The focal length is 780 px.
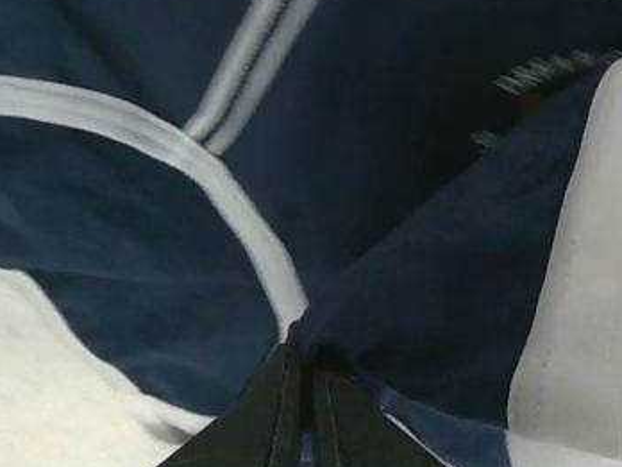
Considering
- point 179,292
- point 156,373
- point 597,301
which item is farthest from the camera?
point 156,373

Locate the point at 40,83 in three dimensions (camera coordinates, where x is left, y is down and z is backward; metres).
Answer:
(0.060, -0.033, -0.174)

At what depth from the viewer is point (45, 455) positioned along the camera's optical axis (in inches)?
11.10

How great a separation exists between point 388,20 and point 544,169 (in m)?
0.044

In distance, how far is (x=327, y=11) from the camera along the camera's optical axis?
0.530 feet

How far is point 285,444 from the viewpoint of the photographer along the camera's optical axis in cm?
9.1

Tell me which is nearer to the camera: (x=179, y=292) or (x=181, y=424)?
(x=179, y=292)

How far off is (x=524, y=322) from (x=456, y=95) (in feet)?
0.172

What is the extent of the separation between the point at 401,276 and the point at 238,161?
0.190 ft

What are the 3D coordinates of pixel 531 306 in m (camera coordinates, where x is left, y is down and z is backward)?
(-0.044, 0.015, -0.154)

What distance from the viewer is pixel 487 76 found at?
168 millimetres

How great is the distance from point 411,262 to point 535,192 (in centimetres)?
2.9

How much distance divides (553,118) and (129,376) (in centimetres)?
15.3

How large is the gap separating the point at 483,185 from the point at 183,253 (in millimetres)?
88

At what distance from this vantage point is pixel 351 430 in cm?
9.3

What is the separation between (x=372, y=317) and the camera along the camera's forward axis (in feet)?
0.480

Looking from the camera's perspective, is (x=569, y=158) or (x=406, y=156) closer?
(x=569, y=158)

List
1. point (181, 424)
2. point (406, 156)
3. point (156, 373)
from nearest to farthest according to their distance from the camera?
point (406, 156) < point (156, 373) < point (181, 424)

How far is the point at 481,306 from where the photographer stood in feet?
0.501

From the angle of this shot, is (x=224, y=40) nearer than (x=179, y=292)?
Yes

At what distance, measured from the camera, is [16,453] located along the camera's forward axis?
0.281 meters

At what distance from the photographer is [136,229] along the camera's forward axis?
7.94 inches

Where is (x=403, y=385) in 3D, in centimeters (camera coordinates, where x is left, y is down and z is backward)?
(-1.8, 2.9, -14.8)
